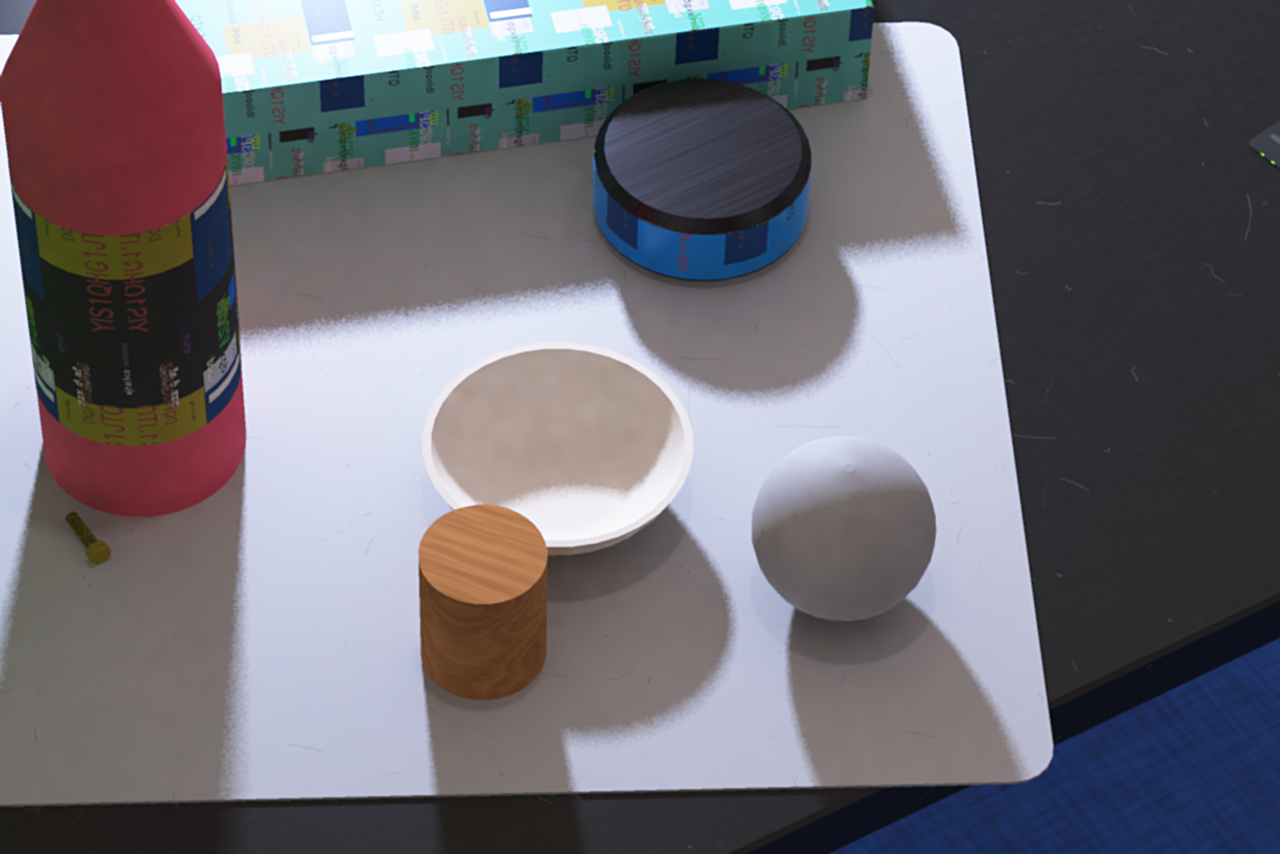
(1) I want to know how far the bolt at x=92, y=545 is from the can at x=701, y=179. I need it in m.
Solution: About 0.28 metres apart.
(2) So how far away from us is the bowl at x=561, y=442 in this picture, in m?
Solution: I'd say 1.60 metres.
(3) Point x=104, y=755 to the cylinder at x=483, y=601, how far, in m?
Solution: Approximately 0.15 metres.
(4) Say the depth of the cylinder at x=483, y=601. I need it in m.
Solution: It's 1.48 metres away.
